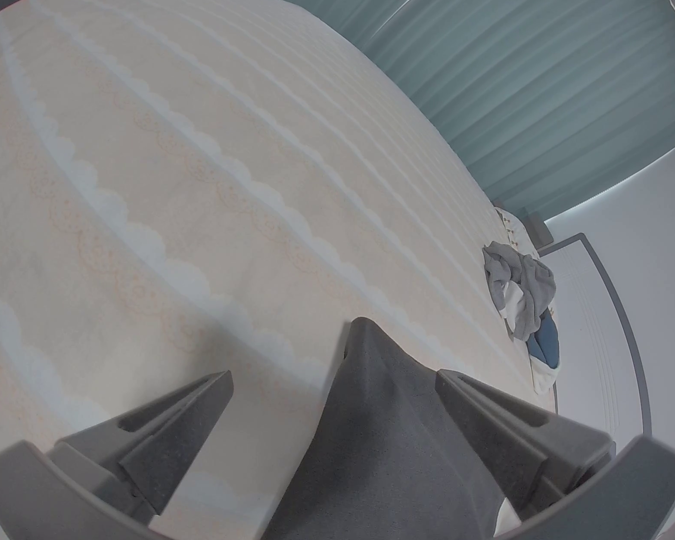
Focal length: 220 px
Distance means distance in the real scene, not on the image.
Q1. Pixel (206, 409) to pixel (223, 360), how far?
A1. ~30 mm

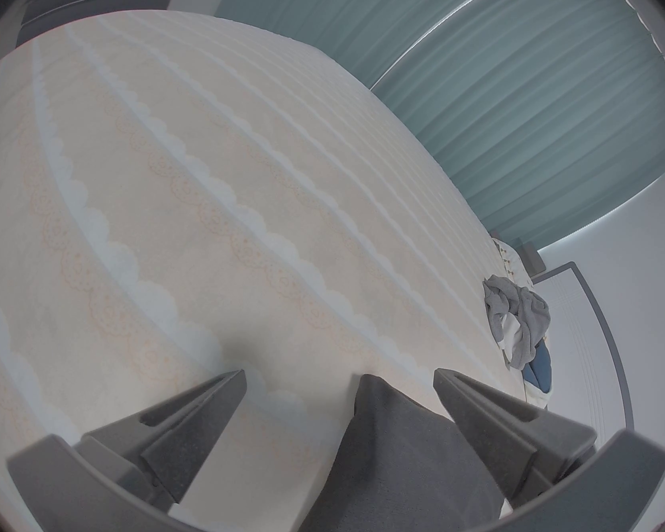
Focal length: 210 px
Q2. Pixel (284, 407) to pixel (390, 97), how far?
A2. ~1551 mm

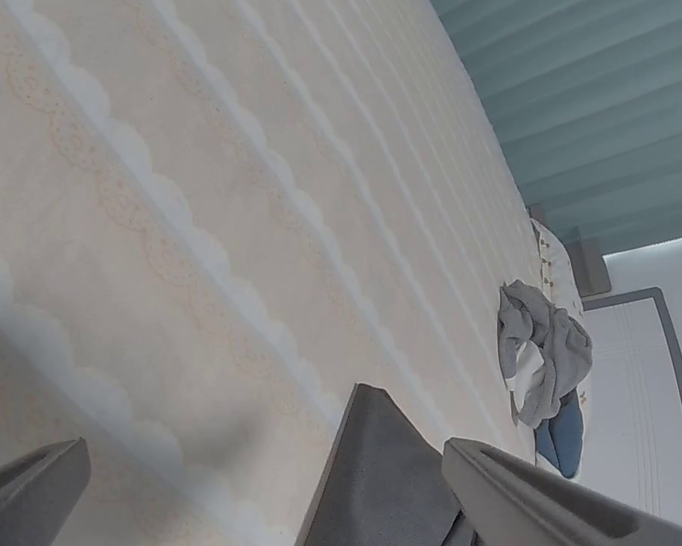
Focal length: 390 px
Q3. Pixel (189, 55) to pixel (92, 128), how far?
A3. ~79 mm

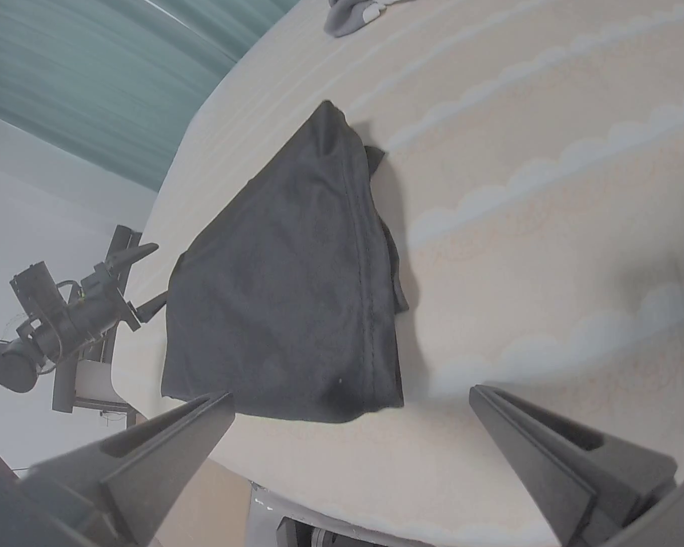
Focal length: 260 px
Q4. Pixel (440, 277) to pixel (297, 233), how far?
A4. ~94 mm

